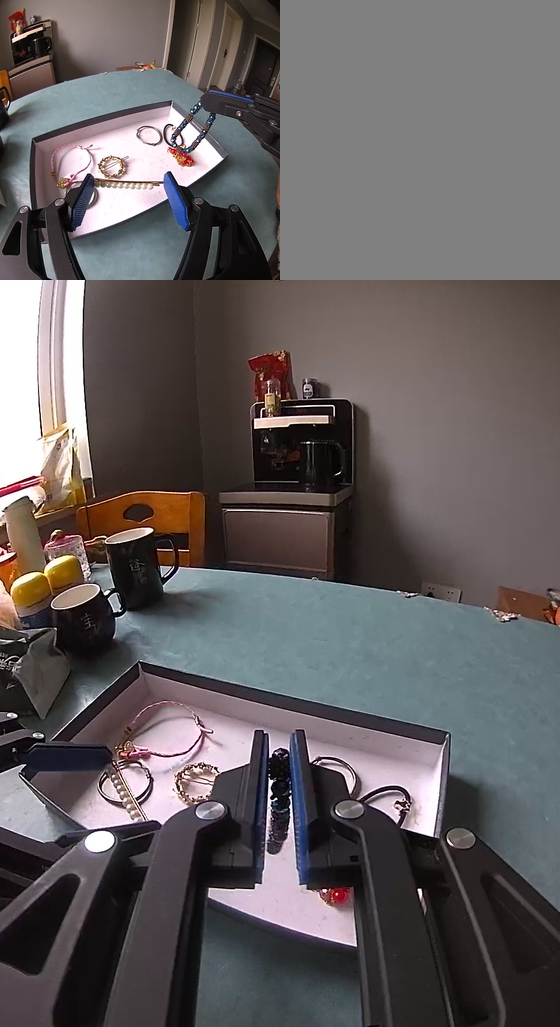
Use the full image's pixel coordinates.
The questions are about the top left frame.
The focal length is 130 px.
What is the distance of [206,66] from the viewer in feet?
6.277

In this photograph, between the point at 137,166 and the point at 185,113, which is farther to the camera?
the point at 185,113

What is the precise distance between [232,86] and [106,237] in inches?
159.06

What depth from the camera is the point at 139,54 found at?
131.3 centimetres

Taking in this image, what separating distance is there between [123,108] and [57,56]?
1175 mm

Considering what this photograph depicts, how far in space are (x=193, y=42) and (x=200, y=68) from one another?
509 mm

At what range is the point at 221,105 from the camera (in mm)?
97

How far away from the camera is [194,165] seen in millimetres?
218

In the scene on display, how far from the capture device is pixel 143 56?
4.415 ft

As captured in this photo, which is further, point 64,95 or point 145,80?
point 145,80

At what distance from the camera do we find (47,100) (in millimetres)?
323

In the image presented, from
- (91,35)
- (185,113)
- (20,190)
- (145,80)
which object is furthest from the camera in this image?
(91,35)

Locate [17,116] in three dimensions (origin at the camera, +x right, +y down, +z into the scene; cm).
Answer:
(-36.6, -7.4, 26.5)

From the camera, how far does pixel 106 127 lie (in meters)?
0.242

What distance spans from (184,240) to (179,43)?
8.222 ft

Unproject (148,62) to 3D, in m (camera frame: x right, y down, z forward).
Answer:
(0.121, -0.954, 1.438)

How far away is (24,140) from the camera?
214 mm
